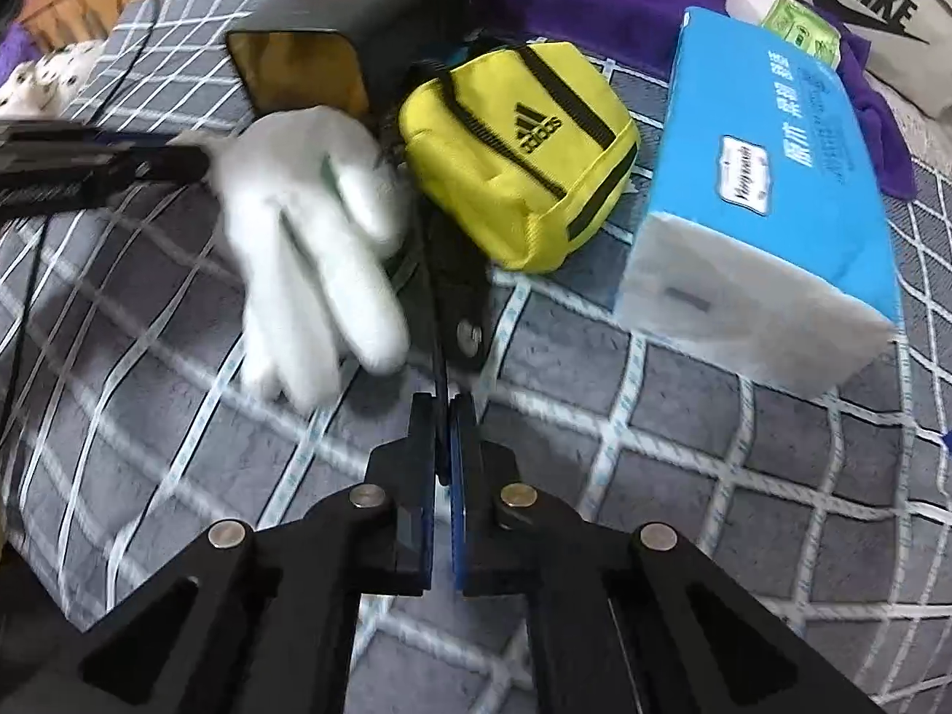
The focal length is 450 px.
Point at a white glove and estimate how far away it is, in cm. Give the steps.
Pixel: (309, 192)
Edges: (241, 270), (399, 246)
Apparent span = sqrt((399 - 241)^2 + (270 - 246)^2) = 160 px
True span ≈ 5.0 cm
Depth = focal length * true span / apparent span = 450 * 5.0 / 160 = 14.1 cm
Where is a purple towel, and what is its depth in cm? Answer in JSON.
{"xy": [620, 5], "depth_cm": 19.2}
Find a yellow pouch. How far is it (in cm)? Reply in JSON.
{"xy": [524, 140], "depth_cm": 14.9}
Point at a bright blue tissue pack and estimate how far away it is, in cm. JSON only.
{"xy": [762, 255], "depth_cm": 8.9}
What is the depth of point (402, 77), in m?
0.191
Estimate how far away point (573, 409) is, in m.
0.128
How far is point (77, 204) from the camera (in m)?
0.116
